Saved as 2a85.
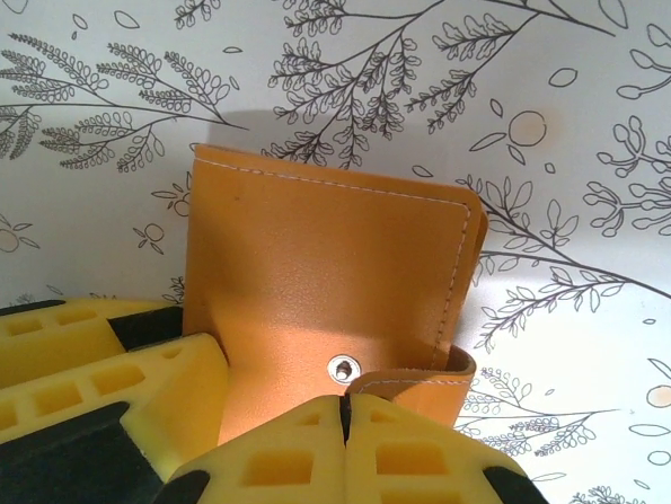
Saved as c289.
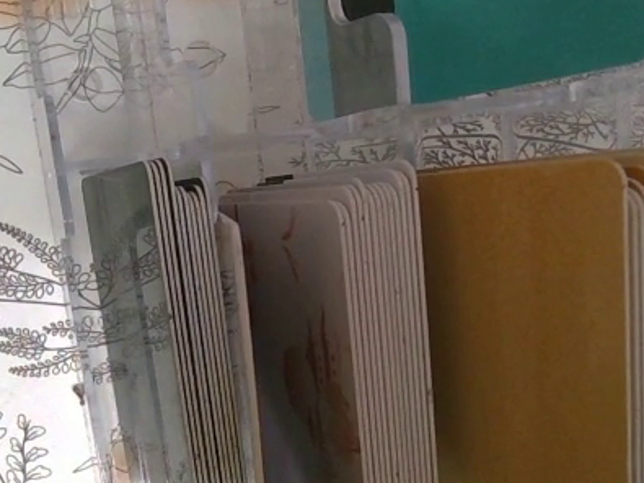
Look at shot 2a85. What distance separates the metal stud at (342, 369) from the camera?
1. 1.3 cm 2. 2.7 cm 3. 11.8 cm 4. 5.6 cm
3
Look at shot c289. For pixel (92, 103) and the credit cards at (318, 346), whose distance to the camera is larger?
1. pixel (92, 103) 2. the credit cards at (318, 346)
1
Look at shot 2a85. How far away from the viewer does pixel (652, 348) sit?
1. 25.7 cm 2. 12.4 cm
2
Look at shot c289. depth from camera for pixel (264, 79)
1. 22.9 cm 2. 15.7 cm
2
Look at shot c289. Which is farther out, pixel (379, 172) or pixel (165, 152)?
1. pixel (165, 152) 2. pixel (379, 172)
1
